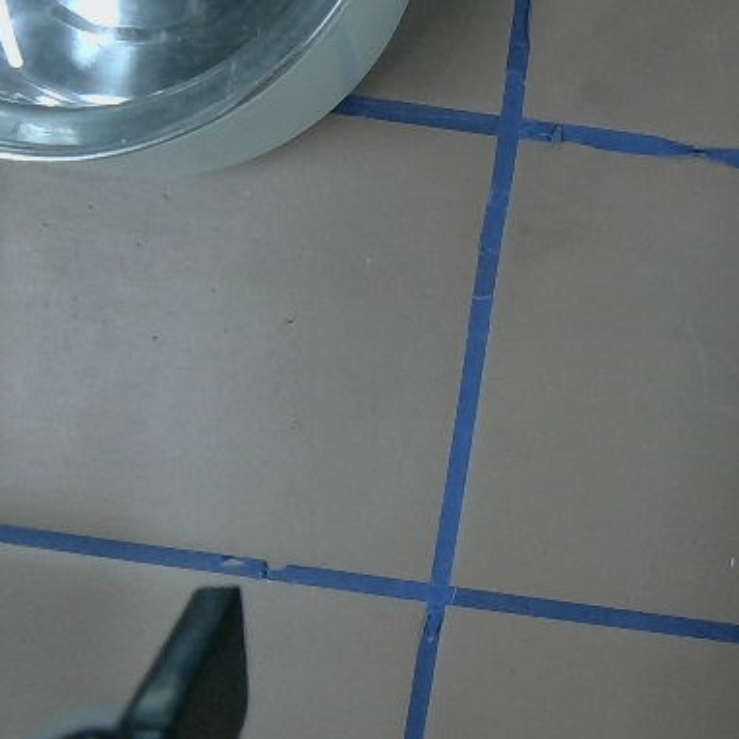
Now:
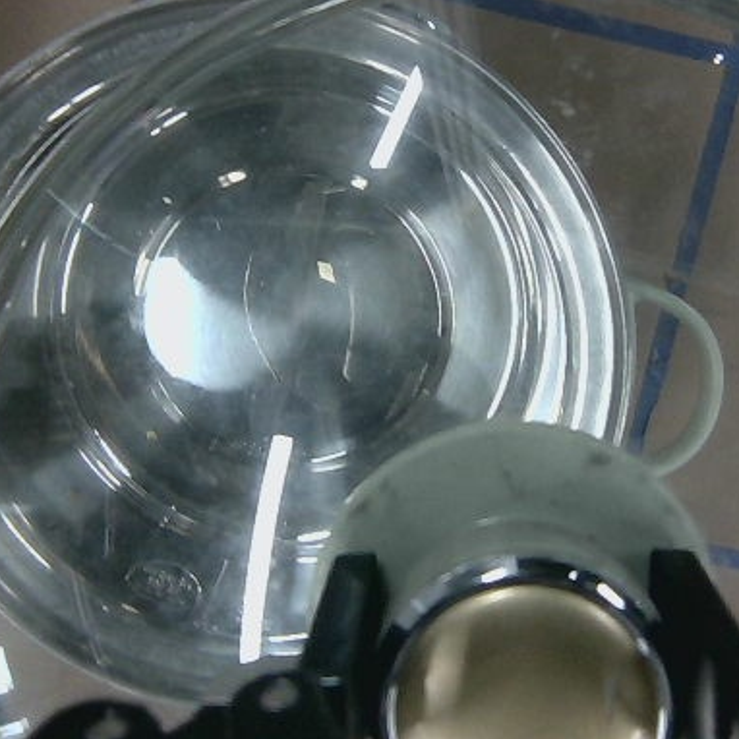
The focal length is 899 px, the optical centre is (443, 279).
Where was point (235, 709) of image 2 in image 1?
on the gripper
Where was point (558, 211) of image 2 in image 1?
out of view
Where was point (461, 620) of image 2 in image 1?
out of view
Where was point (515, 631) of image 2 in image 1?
out of view
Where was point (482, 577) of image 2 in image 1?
out of view
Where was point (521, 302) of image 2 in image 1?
out of view
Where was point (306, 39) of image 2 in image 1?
out of view
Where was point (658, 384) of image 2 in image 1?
out of view
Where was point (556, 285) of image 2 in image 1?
out of view
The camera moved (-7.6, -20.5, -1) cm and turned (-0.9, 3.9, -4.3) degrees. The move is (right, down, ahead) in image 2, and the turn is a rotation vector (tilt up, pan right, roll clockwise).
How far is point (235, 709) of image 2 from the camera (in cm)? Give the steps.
In image 1: it moves with the camera, so can't triangulate
Estimated depth: about 10.8 cm
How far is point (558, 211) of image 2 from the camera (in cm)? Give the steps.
In image 1: out of view, so can't triangulate
Estimated depth: about 27.3 cm
